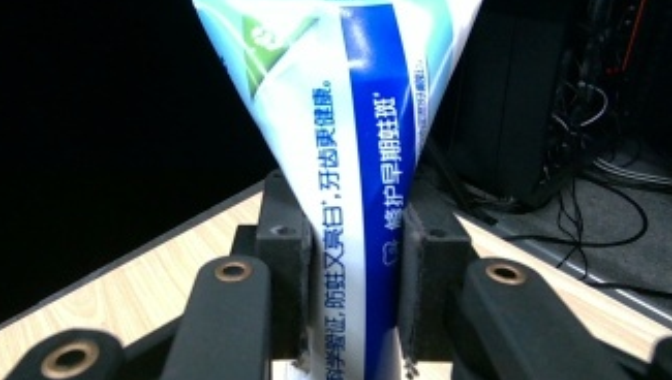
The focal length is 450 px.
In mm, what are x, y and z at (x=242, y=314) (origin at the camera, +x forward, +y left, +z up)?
(61, 13, -17)

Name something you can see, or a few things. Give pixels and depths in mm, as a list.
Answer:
- tube (348, 127): 83 mm

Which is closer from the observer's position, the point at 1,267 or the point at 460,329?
the point at 460,329

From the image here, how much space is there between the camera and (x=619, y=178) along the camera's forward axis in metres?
1.575

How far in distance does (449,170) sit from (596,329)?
43.37 inches

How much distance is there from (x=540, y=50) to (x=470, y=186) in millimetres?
520

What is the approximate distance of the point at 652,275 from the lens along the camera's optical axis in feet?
4.135

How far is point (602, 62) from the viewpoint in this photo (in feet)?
4.925

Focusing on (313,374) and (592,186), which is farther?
(592,186)

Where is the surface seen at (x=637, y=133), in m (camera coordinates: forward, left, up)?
(1.645, -1.051, 0.202)

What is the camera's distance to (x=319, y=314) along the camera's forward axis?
8.8cm

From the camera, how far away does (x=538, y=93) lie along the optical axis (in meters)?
1.245

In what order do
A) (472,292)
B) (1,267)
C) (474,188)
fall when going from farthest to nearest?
(474,188), (1,267), (472,292)

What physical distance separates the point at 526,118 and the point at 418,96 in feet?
4.392

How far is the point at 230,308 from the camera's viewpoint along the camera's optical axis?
0.202 feet

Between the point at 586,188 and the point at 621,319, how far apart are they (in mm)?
1317

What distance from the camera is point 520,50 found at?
1.222 metres

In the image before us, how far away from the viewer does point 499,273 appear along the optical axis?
74 mm
